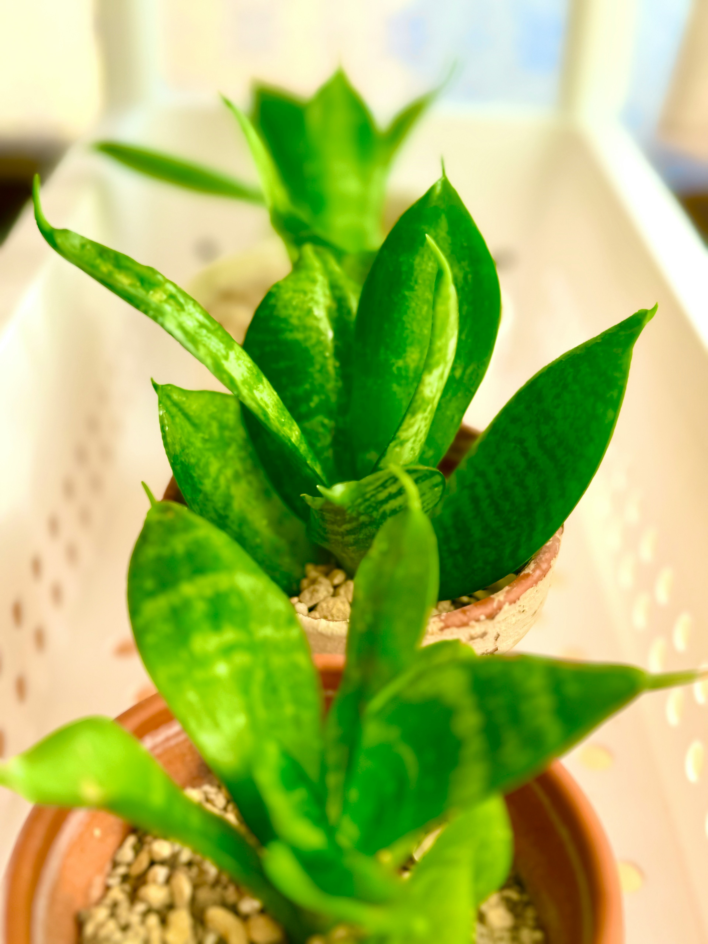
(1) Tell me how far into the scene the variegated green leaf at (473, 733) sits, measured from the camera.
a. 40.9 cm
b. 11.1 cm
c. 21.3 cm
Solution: c
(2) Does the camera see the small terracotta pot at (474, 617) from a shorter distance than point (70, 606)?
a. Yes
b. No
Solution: a
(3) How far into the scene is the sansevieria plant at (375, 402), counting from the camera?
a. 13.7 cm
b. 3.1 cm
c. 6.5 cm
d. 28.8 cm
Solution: d
